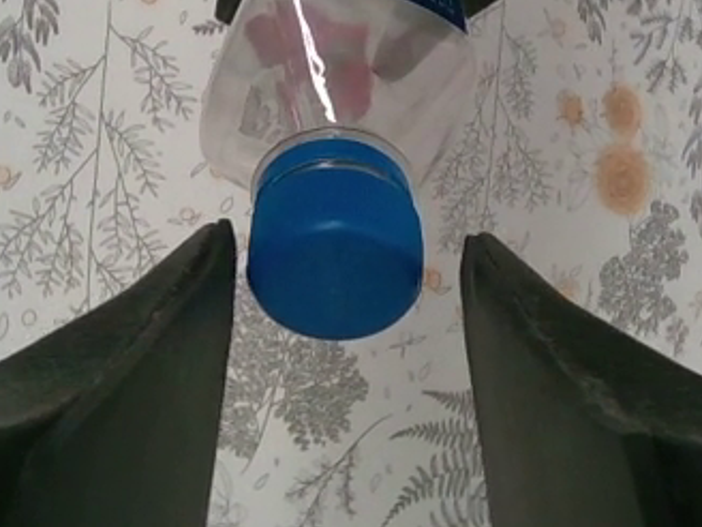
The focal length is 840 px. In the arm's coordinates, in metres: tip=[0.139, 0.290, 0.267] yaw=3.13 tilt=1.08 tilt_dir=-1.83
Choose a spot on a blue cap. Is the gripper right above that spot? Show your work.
Blue cap: at (337, 241)
Where the gripper would land: (347, 250)
Gap right in the picture ≈ -0.006 m
Gap up in the picture ≈ 0.001 m
Picture right, in the arm's axes = (cos(yaw), sin(yaw)) = (cos(3.13), sin(3.13)) = (-1.000, 0.012)
Picture up, in the arm's axes = (-sin(yaw), cos(yaw)) = (-0.012, -1.000)
Move = gap right × picture right + gap up × picture up = -0.006 × (-1.000, 0.012) + 0.001 × (-0.012, -1.000) = (0.006, -0.001) m
New position = tip + move = (0.139, 0.290) + (0.006, -0.001) = (0.145, 0.289) m
Distance to move = √(0.006² + (-0.001)²) = 0.006 m
Lined up (within 0.02 m)? 0.006 < 0.02, so yes
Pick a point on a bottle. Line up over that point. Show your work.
Bottle: at (345, 80)
Where the gripper would land: (347, 250)
Gap right in the picture ≈ 0.003 m
Gap up in the picture ≈ 0.033 m
Picture right, in the arm's axes = (cos(yaw), sin(yaw)) = (cos(3.13), sin(3.13)) = (-1.000, 0.012)
Picture up, in the arm's axes = (-sin(yaw), cos(yaw)) = (-0.012, -1.000)
Move = gap right × picture right + gap up × picture up = 0.003 × (-1.000, 0.012) + 0.033 × (-0.012, -1.000) = (-0.003, -0.033) m
New position = tip + move = (0.139, 0.290) + (-0.003, -0.033) = (0.136, 0.257) m
Distance to move = √((-0.003)² + (-0.033)²) = 0.033 m
Lined up already (within 0.02 m)? 0.033 ≥ 0.02, so no
